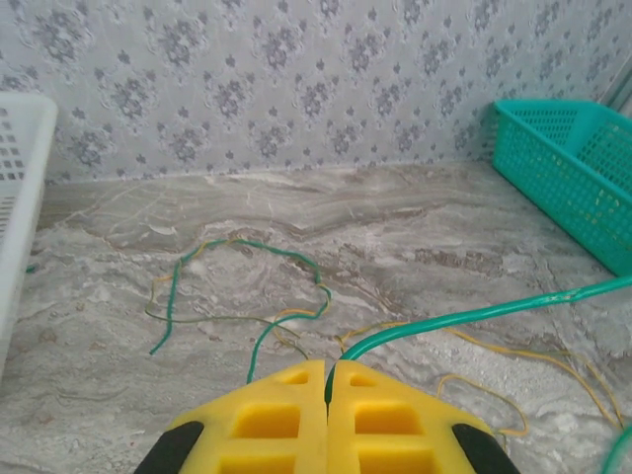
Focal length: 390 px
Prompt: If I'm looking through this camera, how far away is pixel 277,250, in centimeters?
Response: Depth: 44.5 centimeters.

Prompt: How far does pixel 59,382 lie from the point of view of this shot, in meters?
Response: Around 0.299 meters.

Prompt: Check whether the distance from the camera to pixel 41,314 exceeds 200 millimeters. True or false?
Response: true

